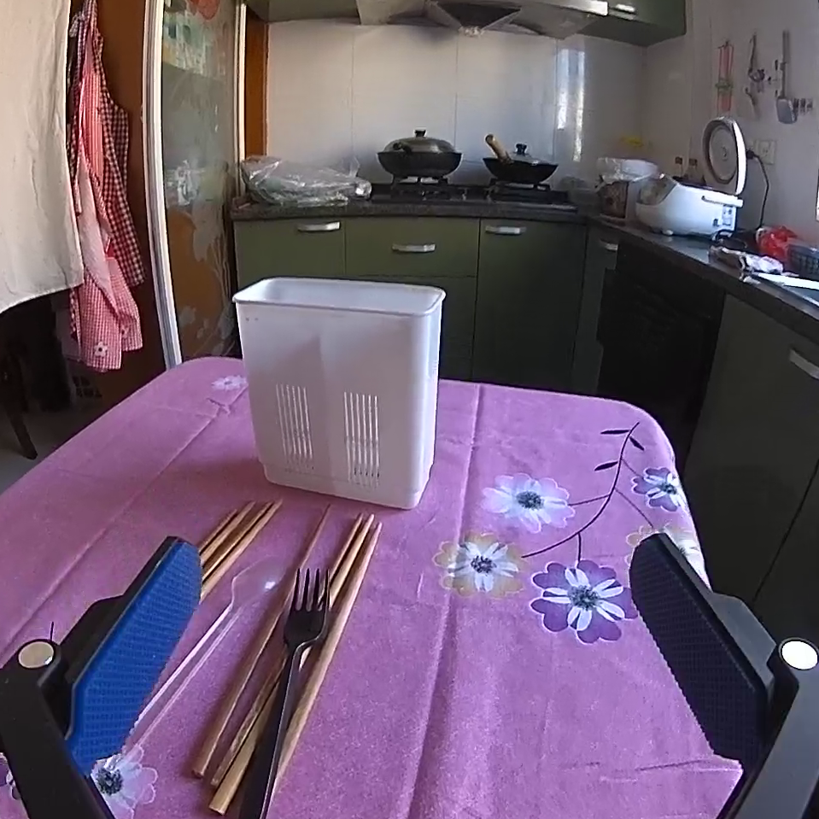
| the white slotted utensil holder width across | 13.9 cm |
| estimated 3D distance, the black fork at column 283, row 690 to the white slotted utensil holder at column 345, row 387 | 19.9 cm |
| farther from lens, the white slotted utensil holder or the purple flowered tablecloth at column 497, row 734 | the white slotted utensil holder |
